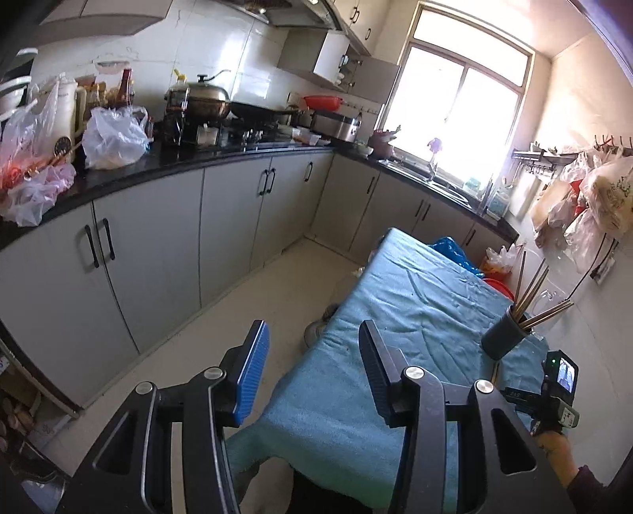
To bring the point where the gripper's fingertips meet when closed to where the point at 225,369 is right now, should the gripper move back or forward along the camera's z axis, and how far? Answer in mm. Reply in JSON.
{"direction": "back", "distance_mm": 49}

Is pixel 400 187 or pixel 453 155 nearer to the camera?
pixel 400 187

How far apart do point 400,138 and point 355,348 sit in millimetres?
2155

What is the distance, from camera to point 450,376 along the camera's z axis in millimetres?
337

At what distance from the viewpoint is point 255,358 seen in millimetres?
93

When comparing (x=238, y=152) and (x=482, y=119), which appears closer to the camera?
(x=238, y=152)

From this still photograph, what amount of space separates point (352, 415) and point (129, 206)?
68.7 cm

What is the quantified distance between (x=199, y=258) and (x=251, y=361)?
94.3 cm

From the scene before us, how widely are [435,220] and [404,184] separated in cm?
32.0

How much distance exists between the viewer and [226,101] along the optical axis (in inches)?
32.26

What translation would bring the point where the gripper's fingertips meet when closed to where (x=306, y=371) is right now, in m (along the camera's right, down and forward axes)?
(-0.010, 0.101, 0.153)

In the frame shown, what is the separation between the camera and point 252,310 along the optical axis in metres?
1.25

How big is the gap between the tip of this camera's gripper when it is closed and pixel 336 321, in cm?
25.0

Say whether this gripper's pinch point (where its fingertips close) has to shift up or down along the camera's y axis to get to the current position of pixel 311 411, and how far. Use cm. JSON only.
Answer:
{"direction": "down", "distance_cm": 13.3}

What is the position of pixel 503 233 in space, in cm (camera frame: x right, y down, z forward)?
(129.7, -20.8, 129.6)

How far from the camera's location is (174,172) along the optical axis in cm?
59.0

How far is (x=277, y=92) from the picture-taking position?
1.47 meters

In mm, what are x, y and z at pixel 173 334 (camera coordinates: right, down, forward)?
(-659, 330, 968)

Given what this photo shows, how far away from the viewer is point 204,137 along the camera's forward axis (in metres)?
0.73

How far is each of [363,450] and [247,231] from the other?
109.7 centimetres

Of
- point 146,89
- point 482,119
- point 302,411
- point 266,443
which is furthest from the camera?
point 482,119

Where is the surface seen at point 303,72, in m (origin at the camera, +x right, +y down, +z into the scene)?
(-0.081, -1.343, 1.325)

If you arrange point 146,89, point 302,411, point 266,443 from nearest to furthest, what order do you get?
point 266,443, point 302,411, point 146,89

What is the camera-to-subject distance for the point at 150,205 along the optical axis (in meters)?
0.57

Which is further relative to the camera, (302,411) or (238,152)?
(238,152)

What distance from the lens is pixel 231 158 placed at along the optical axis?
31.06 inches

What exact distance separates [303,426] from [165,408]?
210 millimetres
